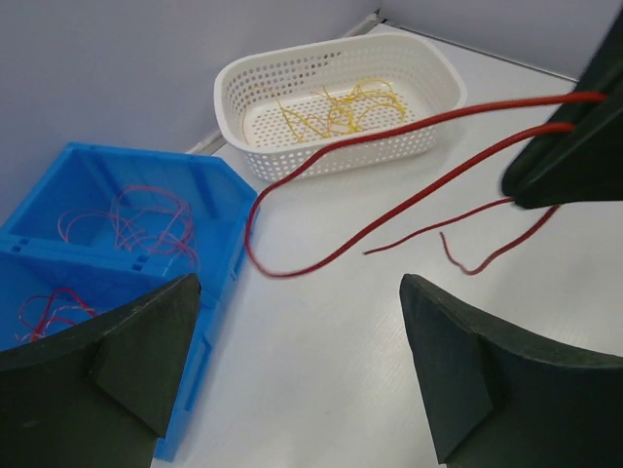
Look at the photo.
What's the depth to point column 287, row 394? Tell me briefly.
=> Roughly 39.8 cm.
How far is it from point column 217, row 247 over to point column 540, row 354? Answer in a sentence.
=> I'd say 46.8 cm.
How far away from the viewer does point column 279, row 381 sit? Answer in a sentence.
=> The camera is 40.5 cm from point column 279, row 381.
How far is point column 579, row 18 from me, looking through this camera? Tell me briefly.
=> 66.3 cm from the camera.
Camera-to-point column 540, row 354 range? Answer in a sentence.
=> That's 6.9 cm.
distance point column 287, row 394 and point column 74, row 111
Tell me briefly.
=> Somewhere around 42.1 cm.
depth from camera for point column 74, row 111
Tell me briefly.
=> Maybe 46.3 cm.
Give me the range from the camera to point column 217, row 247. Tell me briefly.
=> Roughly 50.6 cm from the viewpoint.
